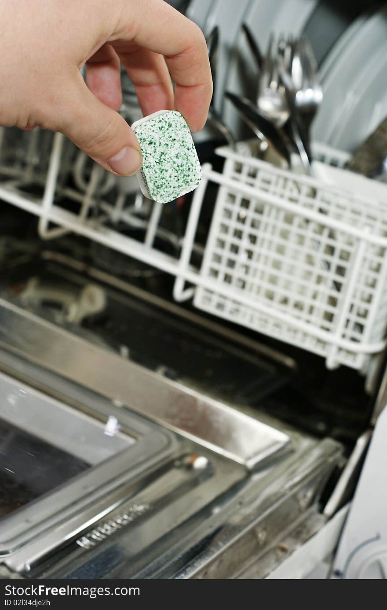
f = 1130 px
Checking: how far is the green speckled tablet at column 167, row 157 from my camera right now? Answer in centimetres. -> approx. 42.8cm
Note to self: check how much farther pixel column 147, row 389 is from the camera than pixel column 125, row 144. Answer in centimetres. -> approx. 17.0cm
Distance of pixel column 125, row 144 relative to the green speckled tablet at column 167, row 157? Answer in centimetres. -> approx. 2.1cm
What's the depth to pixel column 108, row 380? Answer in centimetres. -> approx. 58.5cm
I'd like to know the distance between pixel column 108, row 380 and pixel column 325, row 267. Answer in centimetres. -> approx. 12.7cm
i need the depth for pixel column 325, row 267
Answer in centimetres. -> approx. 54.9cm
